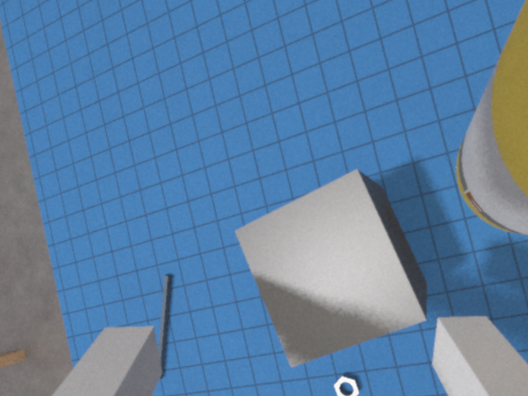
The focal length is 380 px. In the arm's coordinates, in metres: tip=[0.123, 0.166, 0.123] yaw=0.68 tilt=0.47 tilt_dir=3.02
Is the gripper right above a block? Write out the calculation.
Block: pixel (334, 269)
Where the gripper would land: (323, 316)
Gap right in the image ≈ 0.004 m
Gap up in the image ≈ 0.013 m
Image right, in the arm's axes = (cos(yaw), sin(yaw)) = (cos(0.68), sin(0.68)) = (0.778, 0.629)
Image up, in the arm's axes = (-sin(yaw), cos(yaw)) = (-0.629, 0.778)
Move = gap right · image right + gap up · image up = 0.004 · (0.778, 0.629) + 0.013 · (-0.629, 0.778) = (-0.005, 0.013) m
Target = tip + move = (0.123, 0.166) + (-0.005, 0.013) = (0.118, 0.179) m
Length of the move = √((-0.005)² + 0.013²) = 0.014 m
Lined up (within 0.02 m)? 0.014 < 0.02, so yes
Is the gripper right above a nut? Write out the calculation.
Nut: pixel (342, 391)
Where the gripper would land: (323, 316)
Gap right in the image ≈ -0.008 m (as if seen from straight overhead; perspective puts the point's pixel right of the landing spot)
Gap up in the image ≈ -0.050 m
Image right, in the arm's axes = (cos(yaw), sin(yaw)) = (cos(0.68), sin(0.68)) = (0.778, 0.629)
Image up, in the arm's axes = (-sin(yaw), cos(yaw)) = (-0.629, 0.778)
Move = gap right · image right + gap up · image up = -0.008 · (0.778, 0.629) + (-0.050) · (-0.629, 0.778) = (0.025, -0.044) m
Target = tip + move = (0.123, 0.166) + (0.025, -0.044) = (0.148, 0.122) m
Length of the move = √(0.025² + (-0.044)²) = 0.051 m
Lined up (within 0.02 m)? 0.051 ≥ 0.02, so no
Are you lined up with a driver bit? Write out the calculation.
Driver bit: pixel (164, 321)
Where the gripper would land: (323, 316)
Gap right in the image ≈ -0.103 m
Gap up in the image ≈ -0.024 m
Image right, in the arm's axes = (cos(yaw), sin(yaw)) = (cos(0.68), sin(0.68)) = (0.778, 0.629)
Image up, in the arm's axes = (-sin(yaw), cos(yaw)) = (-0.629, 0.778)
Move = gap right · image right + gap up · image up = -0.103 · (0.778, 0.629) + (-0.024) · (-0.629, 0.778) = (-0.065, -0.083) m
Target = tip + move = (0.123, 0.166) + (-0.065, -0.083) = (0.058, 0.083) m
Length of the move = √((-0.065)² + (-0.083)²) = 0.105 m
Lined up (within 0.02 m)? 0.105 ≥ 0.02, so no
